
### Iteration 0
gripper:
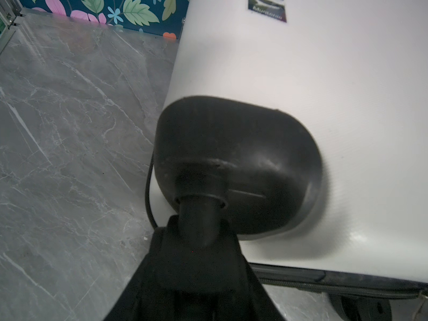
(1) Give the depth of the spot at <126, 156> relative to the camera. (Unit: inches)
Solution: 11.1 in.
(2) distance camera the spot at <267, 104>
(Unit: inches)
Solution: 3.8 in.
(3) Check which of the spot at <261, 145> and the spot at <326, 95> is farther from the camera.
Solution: The spot at <326, 95>.

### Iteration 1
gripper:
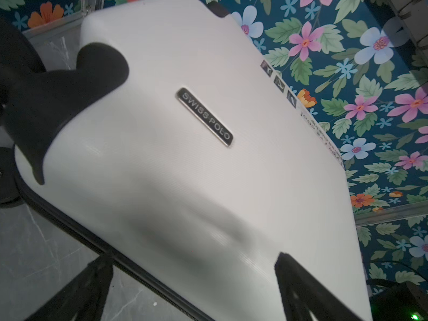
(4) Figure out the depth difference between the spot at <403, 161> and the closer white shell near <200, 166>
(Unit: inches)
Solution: 19.8 in.
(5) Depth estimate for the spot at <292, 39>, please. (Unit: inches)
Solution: 17.8 in.
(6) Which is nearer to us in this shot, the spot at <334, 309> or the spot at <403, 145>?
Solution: The spot at <334, 309>.
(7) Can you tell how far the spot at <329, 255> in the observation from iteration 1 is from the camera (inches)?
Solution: 7.0 in.

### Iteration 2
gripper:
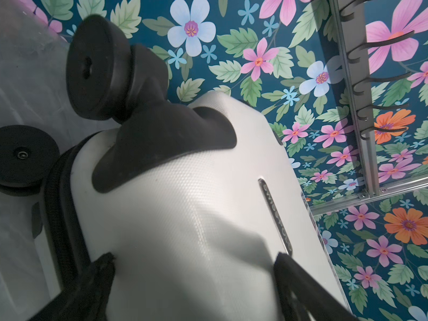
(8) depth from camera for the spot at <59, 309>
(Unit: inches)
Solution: 2.2 in.

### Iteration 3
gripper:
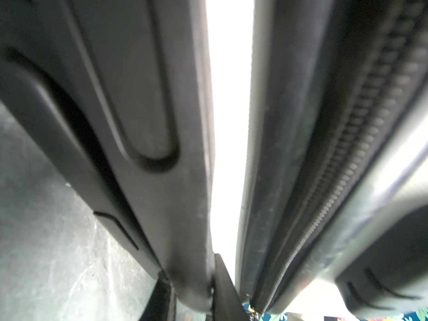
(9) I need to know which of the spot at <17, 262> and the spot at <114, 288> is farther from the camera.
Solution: The spot at <114, 288>.
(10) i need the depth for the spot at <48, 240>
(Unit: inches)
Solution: 3.3 in.
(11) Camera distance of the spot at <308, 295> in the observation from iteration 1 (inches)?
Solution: 2.8 in.
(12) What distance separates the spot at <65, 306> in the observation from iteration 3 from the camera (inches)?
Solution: 3.7 in.
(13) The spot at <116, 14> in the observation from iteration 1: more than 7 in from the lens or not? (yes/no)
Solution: No.
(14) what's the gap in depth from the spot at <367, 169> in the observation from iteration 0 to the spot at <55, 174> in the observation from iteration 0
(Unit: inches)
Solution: 5.7 in.
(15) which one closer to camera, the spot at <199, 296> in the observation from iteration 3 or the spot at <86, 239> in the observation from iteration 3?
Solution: The spot at <199, 296> in the observation from iteration 3.
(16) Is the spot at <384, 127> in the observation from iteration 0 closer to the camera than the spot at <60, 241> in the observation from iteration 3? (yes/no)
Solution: No.
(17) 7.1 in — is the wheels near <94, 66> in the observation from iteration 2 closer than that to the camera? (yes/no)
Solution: Yes.
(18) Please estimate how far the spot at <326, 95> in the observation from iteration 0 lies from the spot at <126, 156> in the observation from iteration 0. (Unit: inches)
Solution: 10.7 in.
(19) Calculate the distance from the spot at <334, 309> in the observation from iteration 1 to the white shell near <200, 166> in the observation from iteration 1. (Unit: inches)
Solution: 3.4 in.
